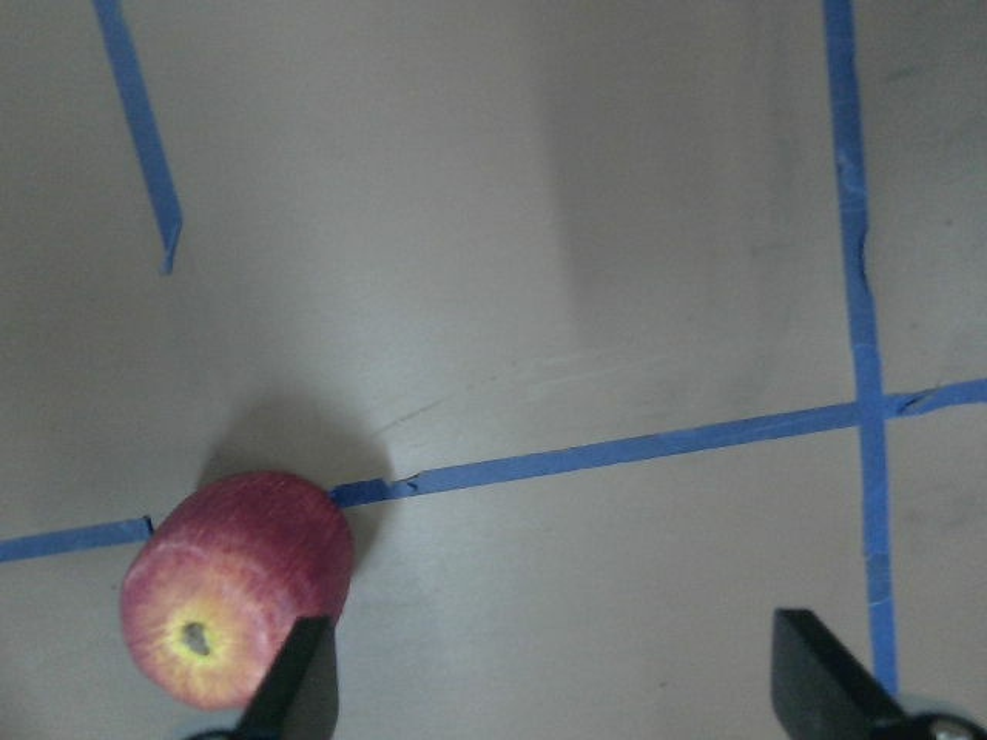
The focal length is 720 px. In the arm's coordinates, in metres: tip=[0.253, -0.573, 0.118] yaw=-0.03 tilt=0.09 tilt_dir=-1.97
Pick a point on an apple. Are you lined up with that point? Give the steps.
Apple: pixel (252, 555)
Spot straight below the gripper: (537, 457)
Offset right in the image: about -0.094 m
Offset up in the image: about -0.014 m
Image right, in the arm's axes = (cos(yaw), sin(yaw)) = (cos(-0.03), sin(-0.03)) = (1.000, -0.030)
Image up, in the arm's axes = (-sin(yaw), cos(yaw)) = (0.030, 1.000)
Move = offset right * image right + offset up * image up = -0.094 * (1.000, -0.030) + (-0.014) * (0.030, 1.000) = (-0.094, -0.011) m
New position = tip + move = (0.253, -0.573) + (-0.094, -0.011) = (0.159, -0.584) m
Distance to move = sqrt((-0.094)^2 + (-0.011)^2) = 0.095 m
Lined up (within 0.02 m)? 0.095 >= 0.02, so no
